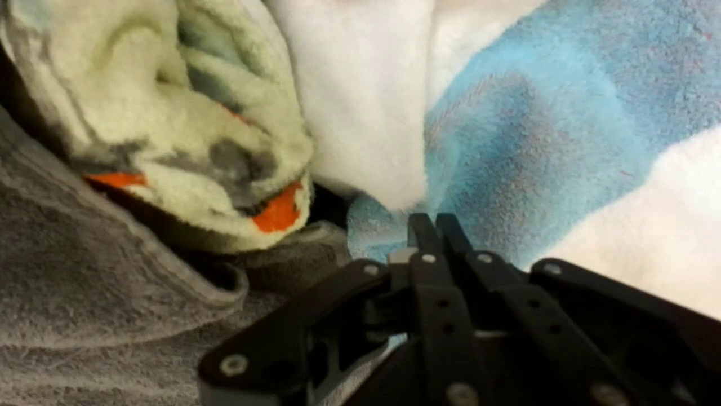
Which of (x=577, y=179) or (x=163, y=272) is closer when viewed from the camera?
(x=163, y=272)

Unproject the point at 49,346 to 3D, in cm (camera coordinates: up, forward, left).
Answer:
(-5.0, 14.6, 11.1)

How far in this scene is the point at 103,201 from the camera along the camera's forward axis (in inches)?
5.24

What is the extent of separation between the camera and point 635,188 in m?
0.185

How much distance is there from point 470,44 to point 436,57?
1.5cm

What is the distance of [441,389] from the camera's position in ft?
0.232

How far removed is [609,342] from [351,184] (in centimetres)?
11.7

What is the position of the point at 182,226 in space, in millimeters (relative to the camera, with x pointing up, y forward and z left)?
(-9, 162, 71)

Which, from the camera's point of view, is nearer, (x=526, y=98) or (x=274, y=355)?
(x=274, y=355)

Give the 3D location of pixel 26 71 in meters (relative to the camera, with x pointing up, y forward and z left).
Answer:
(0.035, 0.107, 0.087)

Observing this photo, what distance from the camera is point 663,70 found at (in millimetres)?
194

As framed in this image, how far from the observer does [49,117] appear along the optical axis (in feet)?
0.379

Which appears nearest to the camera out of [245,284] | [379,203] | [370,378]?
[370,378]

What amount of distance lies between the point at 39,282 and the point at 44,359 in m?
0.039

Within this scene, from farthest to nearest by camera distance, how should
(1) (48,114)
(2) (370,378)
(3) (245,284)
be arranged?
(3) (245,284) → (1) (48,114) → (2) (370,378)

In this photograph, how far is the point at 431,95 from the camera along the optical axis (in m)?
0.173

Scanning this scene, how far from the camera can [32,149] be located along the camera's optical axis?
12.7cm

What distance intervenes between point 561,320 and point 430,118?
0.344 ft

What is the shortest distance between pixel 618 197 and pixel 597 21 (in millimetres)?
82

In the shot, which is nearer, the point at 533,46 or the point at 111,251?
the point at 111,251

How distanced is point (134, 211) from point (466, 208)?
0.130 meters

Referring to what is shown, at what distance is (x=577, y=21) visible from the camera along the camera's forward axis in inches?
7.23

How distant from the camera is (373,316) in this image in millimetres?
121
